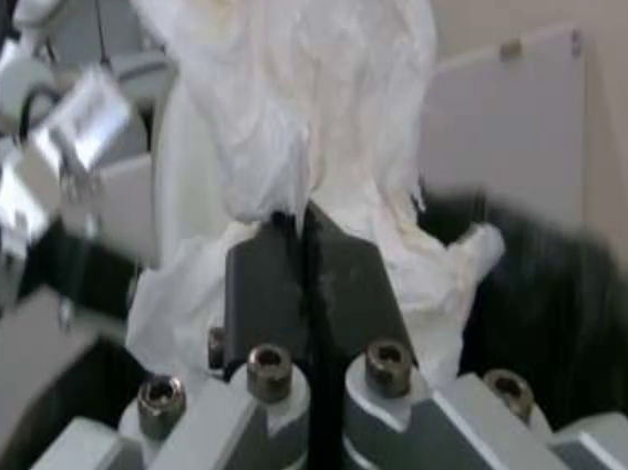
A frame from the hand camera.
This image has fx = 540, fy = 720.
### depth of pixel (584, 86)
103.7 cm

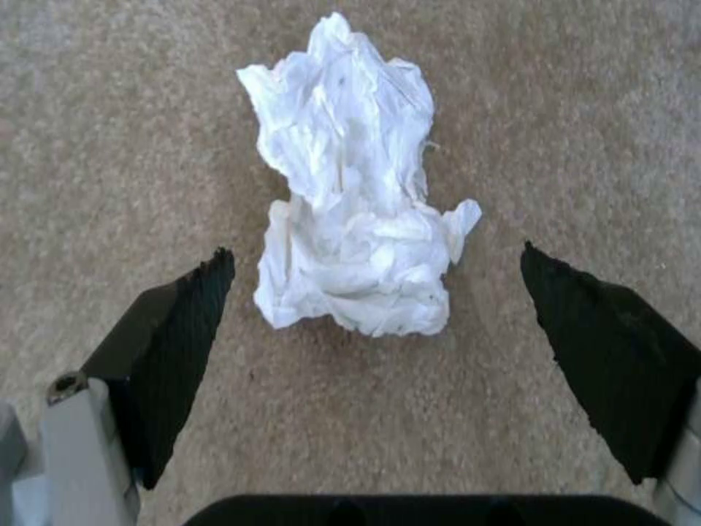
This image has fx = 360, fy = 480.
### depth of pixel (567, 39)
20.1 cm

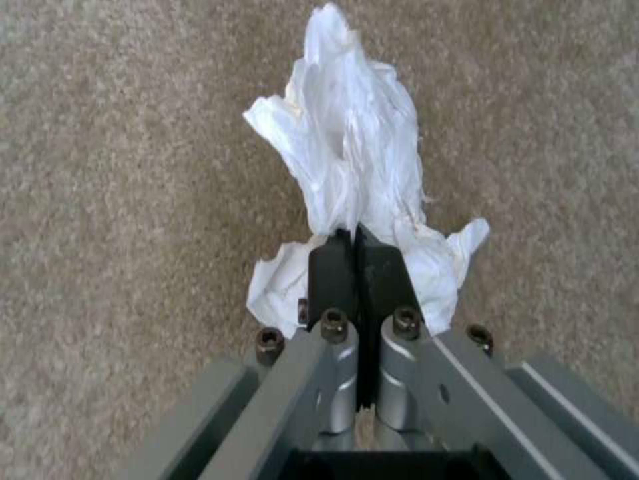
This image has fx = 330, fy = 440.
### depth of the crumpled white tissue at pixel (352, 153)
13.2 cm

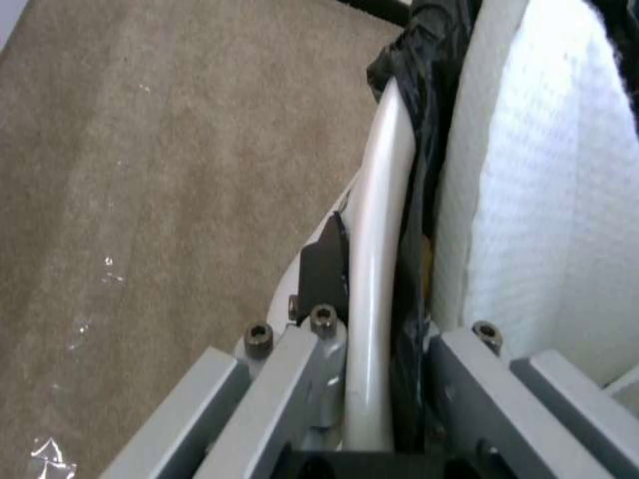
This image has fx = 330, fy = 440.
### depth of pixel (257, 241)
57.4 cm

